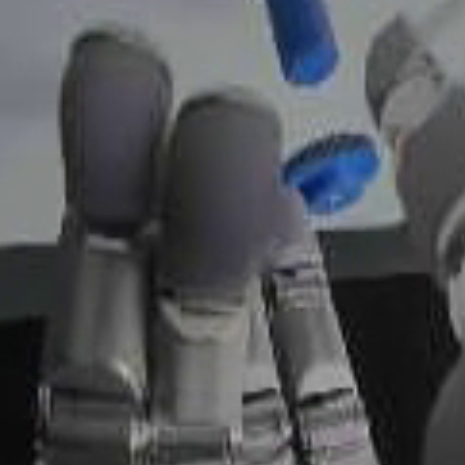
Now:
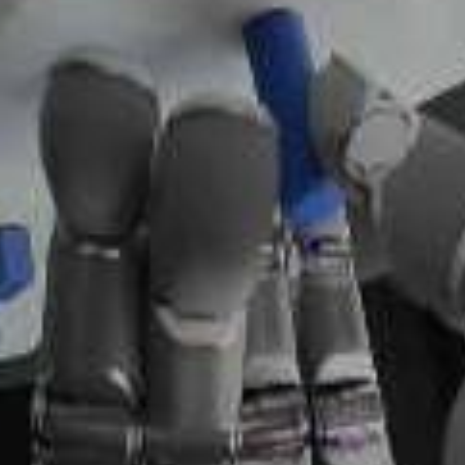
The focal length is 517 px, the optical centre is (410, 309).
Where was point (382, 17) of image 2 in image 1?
out of view
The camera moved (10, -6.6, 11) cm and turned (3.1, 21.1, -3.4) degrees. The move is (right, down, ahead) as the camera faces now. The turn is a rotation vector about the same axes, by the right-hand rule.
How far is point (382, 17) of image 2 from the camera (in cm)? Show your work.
Same point in image 1: out of view, so can't triangulate
Estimated depth ~ 14.6 cm
